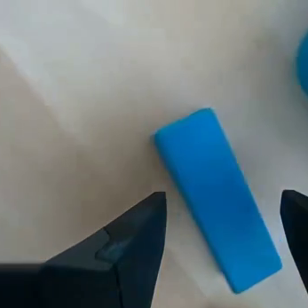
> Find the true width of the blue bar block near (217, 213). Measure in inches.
1.0 in
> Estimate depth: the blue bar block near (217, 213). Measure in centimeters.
About 12.1 cm.
